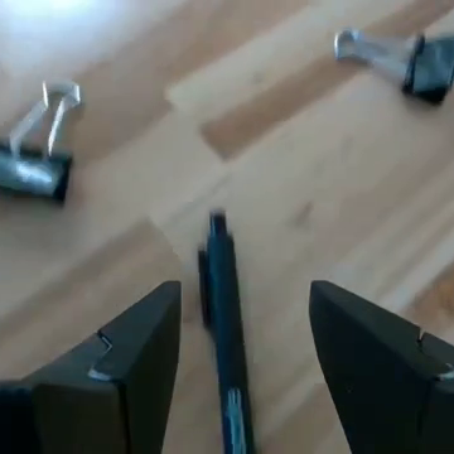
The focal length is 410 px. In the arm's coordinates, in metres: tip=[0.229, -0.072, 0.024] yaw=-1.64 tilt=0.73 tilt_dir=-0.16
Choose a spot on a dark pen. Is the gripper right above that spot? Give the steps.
Dark pen: at (220, 320)
Where the gripper would land: (233, 327)
Error right in the image: about -0.005 m
Error up in the image: about 0.003 m
Image right, in the arm's axes = (cos(yaw), sin(yaw)) = (cos(-1.64), sin(-1.64)) = (-0.069, -0.998)
Image up, in the arm's axes = (-sin(yaw), cos(yaw)) = (0.998, -0.069)
Move = error right * image right + error up * image up = -0.005 * (-0.069, -0.998) + 0.003 * (0.998, -0.069) = (0.003, 0.005) m
Goal = tip + move = (0.229, -0.072) + (0.003, 0.005) = (0.232, -0.067) m
Distance to move = sqrt(0.003^2 + 0.005^2) = 0.006 m
Lined up (within 0.02 m)? 0.006 < 0.02, so yes
